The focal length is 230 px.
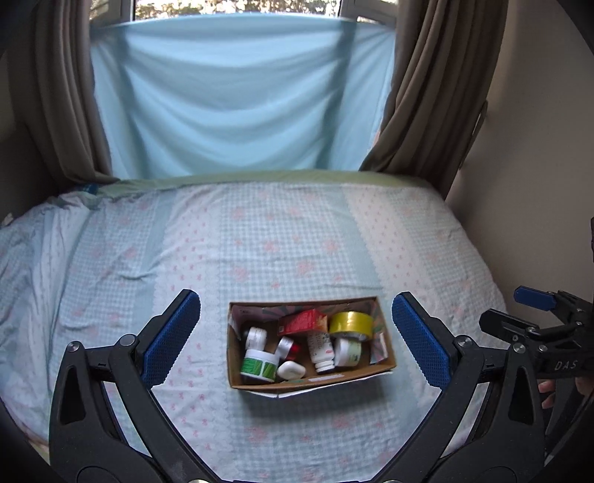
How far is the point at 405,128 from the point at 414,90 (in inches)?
6.84

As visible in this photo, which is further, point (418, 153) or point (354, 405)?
point (418, 153)

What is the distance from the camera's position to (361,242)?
0.67 metres

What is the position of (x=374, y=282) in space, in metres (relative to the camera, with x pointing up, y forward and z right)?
(-0.147, 0.581, 0.207)

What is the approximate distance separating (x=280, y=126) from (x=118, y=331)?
946 mm

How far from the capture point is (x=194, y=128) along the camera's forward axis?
0.84 m

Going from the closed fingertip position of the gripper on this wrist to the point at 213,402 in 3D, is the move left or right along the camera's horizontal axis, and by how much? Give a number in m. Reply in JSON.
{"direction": "left", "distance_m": 0.173}

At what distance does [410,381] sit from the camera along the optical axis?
1.324ft

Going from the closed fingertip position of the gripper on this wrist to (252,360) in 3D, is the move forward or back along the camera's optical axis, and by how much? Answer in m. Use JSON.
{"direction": "forward", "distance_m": 0.236}

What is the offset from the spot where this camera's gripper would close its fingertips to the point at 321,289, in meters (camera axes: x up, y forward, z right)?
(-0.119, 0.423, 0.058)

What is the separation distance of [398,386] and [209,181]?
0.84 m

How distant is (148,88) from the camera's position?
0.65 m

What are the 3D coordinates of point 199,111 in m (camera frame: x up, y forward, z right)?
(0.478, 0.790, -0.405)

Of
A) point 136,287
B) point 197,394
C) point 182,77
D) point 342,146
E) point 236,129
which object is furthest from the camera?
point 342,146

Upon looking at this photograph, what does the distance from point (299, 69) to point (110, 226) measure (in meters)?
0.90

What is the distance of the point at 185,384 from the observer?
355mm

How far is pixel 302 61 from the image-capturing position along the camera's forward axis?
28.17 inches

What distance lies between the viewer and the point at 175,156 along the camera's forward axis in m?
0.92

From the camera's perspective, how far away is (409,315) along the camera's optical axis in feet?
0.30

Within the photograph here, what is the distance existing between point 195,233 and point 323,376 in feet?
1.66

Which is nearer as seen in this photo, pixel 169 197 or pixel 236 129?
pixel 169 197

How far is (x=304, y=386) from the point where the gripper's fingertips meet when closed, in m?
0.31

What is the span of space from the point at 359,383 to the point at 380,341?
113mm

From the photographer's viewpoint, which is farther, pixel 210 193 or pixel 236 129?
pixel 236 129

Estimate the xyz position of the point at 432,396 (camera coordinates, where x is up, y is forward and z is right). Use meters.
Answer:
(-0.410, 0.366, 0.326)

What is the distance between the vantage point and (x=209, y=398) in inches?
13.64

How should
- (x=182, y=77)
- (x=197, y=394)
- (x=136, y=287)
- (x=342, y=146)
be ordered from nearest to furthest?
1. (x=197, y=394)
2. (x=136, y=287)
3. (x=182, y=77)
4. (x=342, y=146)
